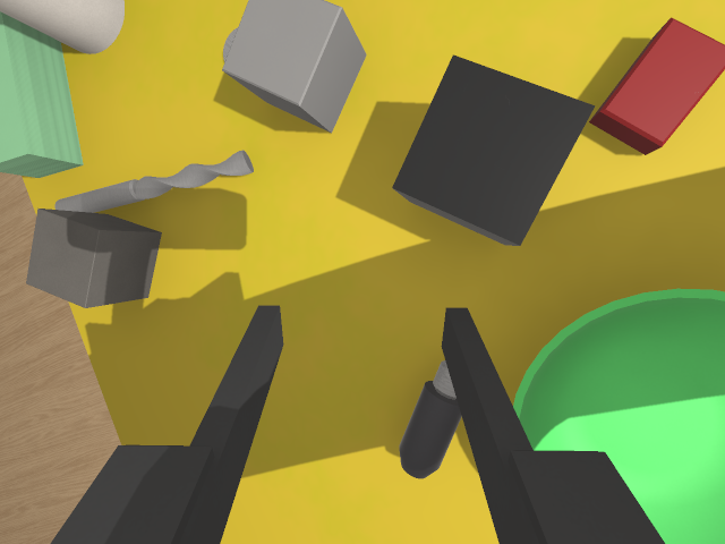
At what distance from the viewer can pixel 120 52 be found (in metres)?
0.214

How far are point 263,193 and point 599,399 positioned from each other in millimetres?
180

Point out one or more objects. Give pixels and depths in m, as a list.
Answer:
- bowl (642, 404): 0.157 m
- cube (489, 150): 0.125 m
- plug (431, 426): 0.164 m
- block (662, 87): 0.138 m

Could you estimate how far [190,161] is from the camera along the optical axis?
207mm

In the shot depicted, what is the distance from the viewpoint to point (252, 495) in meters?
0.212

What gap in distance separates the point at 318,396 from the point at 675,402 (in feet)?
0.505

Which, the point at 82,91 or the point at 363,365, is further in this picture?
the point at 82,91

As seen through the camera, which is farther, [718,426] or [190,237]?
[190,237]

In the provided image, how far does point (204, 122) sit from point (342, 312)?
12.3 centimetres

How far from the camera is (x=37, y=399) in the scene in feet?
4.770

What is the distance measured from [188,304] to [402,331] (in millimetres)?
120

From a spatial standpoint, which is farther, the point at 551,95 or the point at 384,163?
the point at 384,163

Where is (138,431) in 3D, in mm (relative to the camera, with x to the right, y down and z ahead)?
(-133, 94, 229)

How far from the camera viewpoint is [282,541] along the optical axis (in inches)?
8.22

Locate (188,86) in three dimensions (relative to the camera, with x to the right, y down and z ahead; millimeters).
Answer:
(-92, -98, 204)

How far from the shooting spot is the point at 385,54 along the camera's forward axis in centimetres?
17.7

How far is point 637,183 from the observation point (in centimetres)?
15.5

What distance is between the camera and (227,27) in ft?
0.644
